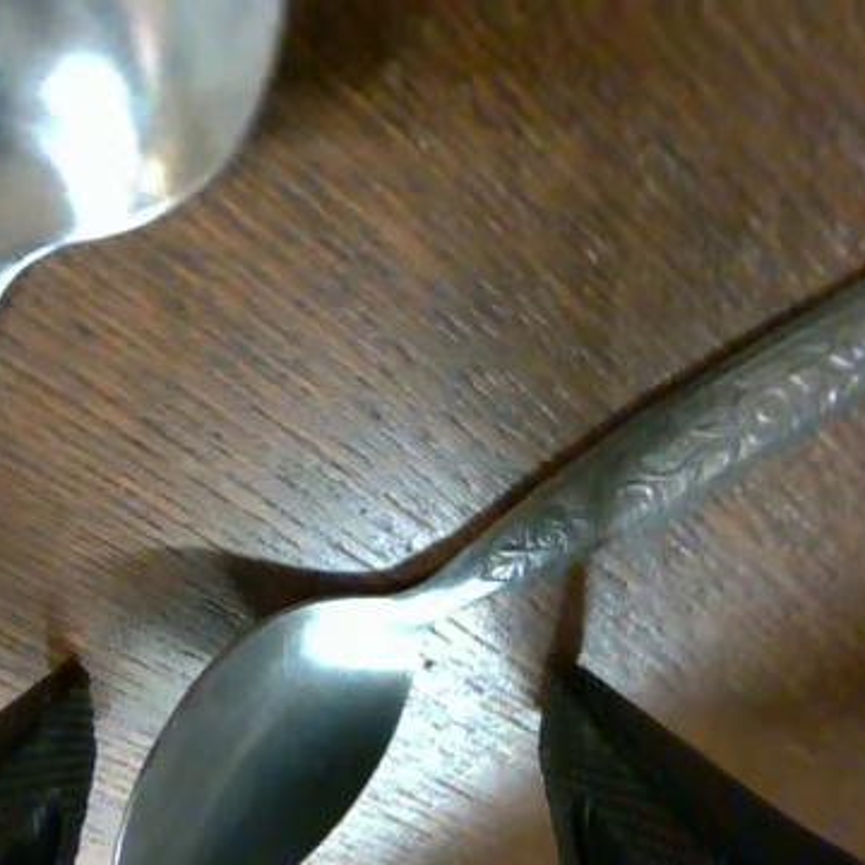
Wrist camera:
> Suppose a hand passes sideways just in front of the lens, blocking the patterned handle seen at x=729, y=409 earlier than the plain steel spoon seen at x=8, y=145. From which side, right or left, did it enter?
right
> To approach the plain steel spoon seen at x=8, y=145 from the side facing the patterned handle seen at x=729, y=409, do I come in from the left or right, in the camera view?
right
